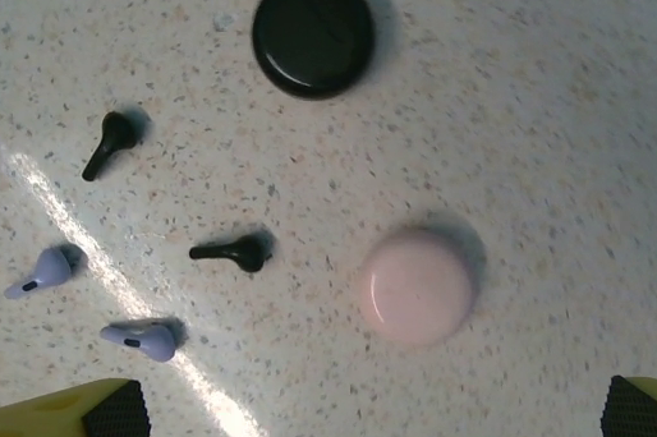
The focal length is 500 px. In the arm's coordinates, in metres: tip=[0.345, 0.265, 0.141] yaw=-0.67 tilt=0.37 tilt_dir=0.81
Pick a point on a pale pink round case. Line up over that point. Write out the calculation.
Pale pink round case: at (416, 286)
Where the gripper would land: (362, 275)
Gap right in the image ≈ 0.021 m
Gap up in the image ≈ -0.004 m
Image right, in the arm's axes = (cos(yaw), sin(yaw)) = (cos(-0.67), sin(-0.67)) = (0.784, -0.621)
Image up, in the arm's axes = (-sin(yaw), cos(yaw)) = (0.621, 0.784)
Move = gap right × image right + gap up × image up = 0.021 × (0.784, -0.621) + (-0.004) × (0.621, 0.784) = (0.014, -0.016) m
New position = tip + move = (0.345, 0.265) + (0.014, -0.016) = (0.359, 0.249) m
Length of the move = √(0.014² + (-0.016)²) = 0.021 m
Already lined up (within 0.02 m)? 0.021 ≥ 0.02, so no
